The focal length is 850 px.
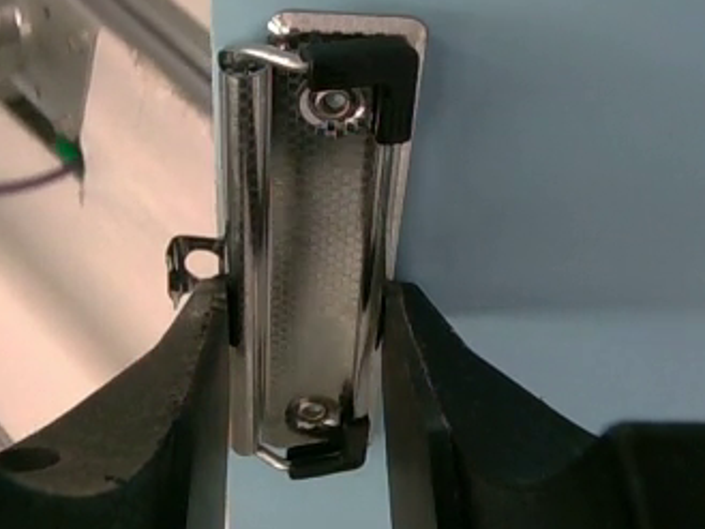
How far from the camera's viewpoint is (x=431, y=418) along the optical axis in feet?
0.290

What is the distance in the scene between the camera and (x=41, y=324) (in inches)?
25.30

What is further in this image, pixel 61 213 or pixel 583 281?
pixel 61 213

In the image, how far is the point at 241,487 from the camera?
18.6cm

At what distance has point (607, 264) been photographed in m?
0.150

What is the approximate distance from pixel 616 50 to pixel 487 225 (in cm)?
3.5

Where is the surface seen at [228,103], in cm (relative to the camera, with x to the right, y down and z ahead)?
(-1.8, -2.3, 11.6)

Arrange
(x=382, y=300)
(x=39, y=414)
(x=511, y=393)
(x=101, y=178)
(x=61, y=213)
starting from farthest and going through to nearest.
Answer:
(x=39, y=414) > (x=61, y=213) > (x=101, y=178) > (x=382, y=300) > (x=511, y=393)

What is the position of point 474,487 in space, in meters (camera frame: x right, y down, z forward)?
(0.009, 0.016, 0.064)

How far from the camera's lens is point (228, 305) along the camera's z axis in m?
0.137

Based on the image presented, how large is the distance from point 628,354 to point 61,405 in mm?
604

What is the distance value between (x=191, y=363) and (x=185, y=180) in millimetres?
354

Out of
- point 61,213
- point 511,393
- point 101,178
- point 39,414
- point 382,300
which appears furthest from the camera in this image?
point 39,414

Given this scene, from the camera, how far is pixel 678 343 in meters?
0.164

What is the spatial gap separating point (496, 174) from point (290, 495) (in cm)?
9.5

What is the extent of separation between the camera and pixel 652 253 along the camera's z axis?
0.488 feet

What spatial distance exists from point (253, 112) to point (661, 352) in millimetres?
95

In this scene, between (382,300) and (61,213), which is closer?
(382,300)

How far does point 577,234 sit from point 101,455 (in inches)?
3.66

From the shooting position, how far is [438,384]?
0.098 meters

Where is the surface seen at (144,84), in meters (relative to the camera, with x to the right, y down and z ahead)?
(-0.110, -0.095, 0.433)

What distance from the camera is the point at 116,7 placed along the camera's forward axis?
426mm

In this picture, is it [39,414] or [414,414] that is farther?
[39,414]
